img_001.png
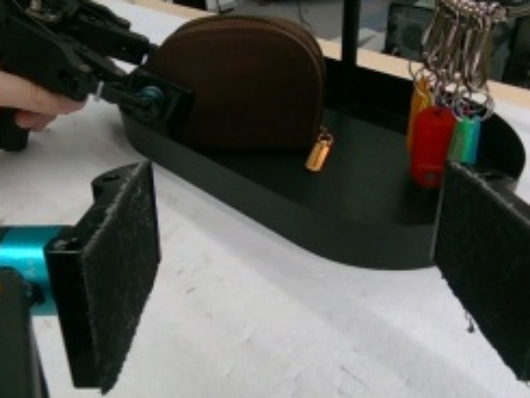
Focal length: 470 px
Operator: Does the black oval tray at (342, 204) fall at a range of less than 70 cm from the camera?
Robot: Yes
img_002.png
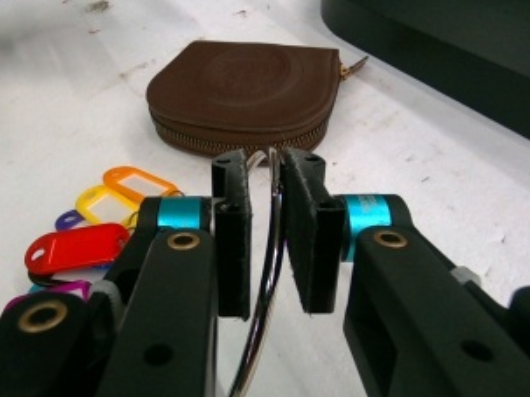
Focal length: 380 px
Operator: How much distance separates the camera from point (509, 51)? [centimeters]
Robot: 25.0
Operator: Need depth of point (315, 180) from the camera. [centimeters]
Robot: 9.6
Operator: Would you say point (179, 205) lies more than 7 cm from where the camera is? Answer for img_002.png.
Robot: Yes
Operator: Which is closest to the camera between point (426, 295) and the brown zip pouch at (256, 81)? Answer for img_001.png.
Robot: point (426, 295)
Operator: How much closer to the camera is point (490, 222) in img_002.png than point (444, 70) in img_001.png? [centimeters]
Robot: 5.6
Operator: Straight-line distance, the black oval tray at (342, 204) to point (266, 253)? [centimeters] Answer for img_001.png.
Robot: 5.8
